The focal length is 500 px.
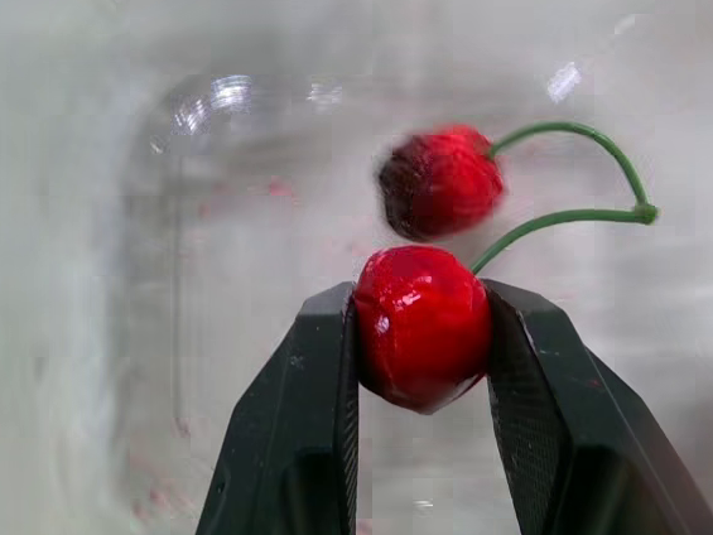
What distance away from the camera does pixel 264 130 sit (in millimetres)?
140

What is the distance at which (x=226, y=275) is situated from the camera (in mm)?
140

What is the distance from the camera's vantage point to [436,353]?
7.9 centimetres

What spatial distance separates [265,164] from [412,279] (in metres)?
0.075

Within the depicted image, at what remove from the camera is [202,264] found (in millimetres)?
140

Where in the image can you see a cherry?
(420, 326)

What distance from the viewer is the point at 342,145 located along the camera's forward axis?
13.9 centimetres

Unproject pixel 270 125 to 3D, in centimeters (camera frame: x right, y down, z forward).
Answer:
(-2.4, -4.0, 14.0)

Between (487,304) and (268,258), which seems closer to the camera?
(487,304)

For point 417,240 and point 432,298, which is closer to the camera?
point 432,298

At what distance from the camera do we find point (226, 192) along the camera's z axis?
14.0cm

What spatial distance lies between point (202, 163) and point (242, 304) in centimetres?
4.2

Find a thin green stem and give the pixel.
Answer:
(573,217)

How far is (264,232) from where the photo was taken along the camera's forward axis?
0.460 feet

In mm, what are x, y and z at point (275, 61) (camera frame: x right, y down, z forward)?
(-23, -58, 138)

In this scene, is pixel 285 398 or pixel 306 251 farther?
pixel 306 251

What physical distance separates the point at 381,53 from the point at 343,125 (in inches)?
0.91

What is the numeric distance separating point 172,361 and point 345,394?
0.284ft

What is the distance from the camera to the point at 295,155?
0.140 metres
